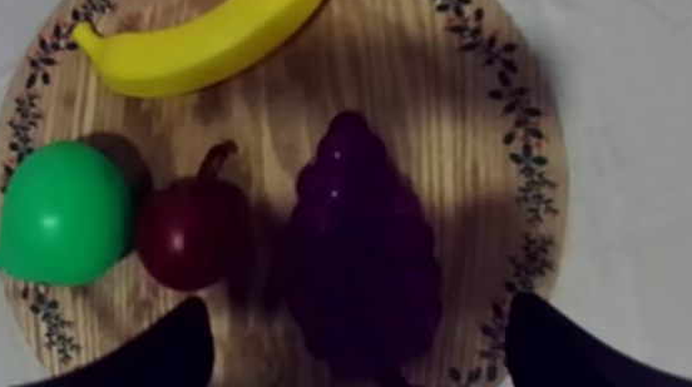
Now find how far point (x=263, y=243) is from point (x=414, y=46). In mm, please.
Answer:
about 118 mm
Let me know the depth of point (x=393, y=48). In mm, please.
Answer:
about 228 mm
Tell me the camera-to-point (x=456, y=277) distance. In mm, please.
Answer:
about 224 mm
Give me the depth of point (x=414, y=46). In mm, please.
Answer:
about 227 mm
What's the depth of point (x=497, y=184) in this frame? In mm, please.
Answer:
about 223 mm
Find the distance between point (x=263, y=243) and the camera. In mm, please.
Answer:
about 228 mm
